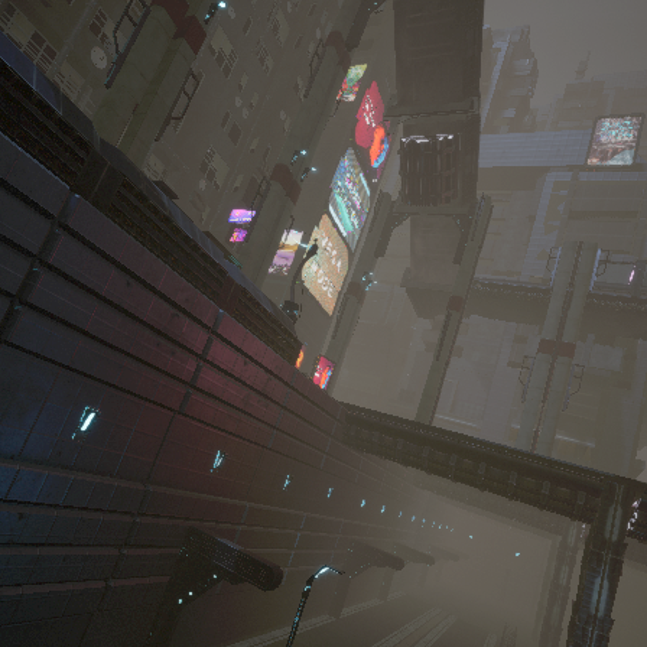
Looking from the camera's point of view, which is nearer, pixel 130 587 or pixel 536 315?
pixel 130 587

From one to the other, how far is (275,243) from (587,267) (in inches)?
935

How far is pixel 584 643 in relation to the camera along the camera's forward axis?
733 inches

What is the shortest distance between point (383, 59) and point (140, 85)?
1457 inches

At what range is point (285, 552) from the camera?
21.9 meters

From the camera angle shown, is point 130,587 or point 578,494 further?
point 578,494

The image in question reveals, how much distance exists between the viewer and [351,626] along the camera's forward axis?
28.1m

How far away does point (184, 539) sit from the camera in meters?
14.9

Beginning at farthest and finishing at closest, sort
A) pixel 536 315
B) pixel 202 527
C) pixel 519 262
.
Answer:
pixel 519 262 → pixel 536 315 → pixel 202 527

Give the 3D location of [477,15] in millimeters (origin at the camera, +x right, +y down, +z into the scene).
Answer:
(8493, -17253, 28343)

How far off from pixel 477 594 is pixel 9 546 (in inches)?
2868

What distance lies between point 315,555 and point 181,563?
1263 centimetres

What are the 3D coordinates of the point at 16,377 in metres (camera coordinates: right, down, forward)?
(-6.71, 1.19, 9.45)

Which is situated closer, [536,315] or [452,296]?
[452,296]

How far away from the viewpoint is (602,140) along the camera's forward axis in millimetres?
57851

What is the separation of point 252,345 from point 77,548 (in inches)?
331

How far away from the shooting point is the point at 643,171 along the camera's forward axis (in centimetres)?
5489

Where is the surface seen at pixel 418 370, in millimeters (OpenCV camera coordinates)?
(10743, 5659, 54608)

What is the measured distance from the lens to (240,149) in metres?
31.6

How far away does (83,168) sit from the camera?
10600mm

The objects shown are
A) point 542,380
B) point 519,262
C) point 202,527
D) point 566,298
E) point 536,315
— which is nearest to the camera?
point 202,527

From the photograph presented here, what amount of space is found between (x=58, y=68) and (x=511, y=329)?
147 feet

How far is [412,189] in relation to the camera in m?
34.3
